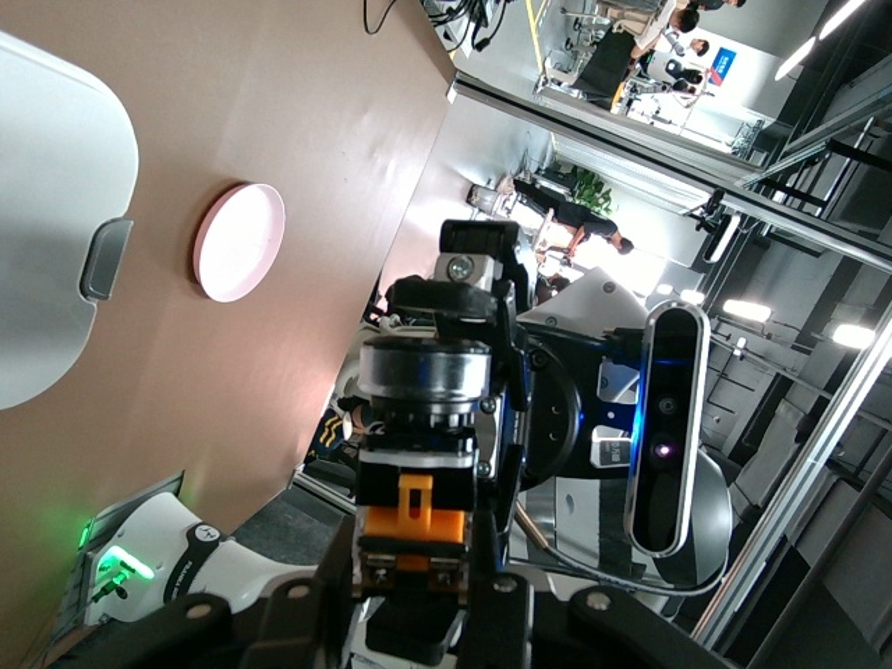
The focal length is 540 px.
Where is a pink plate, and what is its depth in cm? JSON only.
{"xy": [237, 244], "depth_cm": 83.0}
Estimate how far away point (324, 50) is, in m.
0.82
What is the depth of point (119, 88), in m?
0.53
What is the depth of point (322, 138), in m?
0.93
